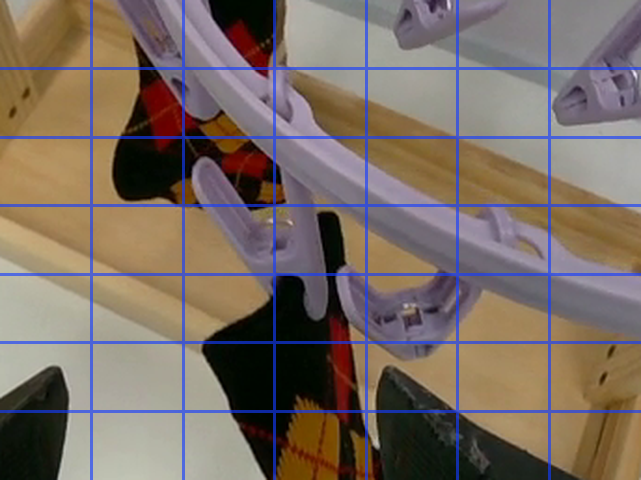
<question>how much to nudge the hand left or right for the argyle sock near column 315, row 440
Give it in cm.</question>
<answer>right: 3.0 cm</answer>
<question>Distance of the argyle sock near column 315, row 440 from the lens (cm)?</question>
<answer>24.0 cm</answer>
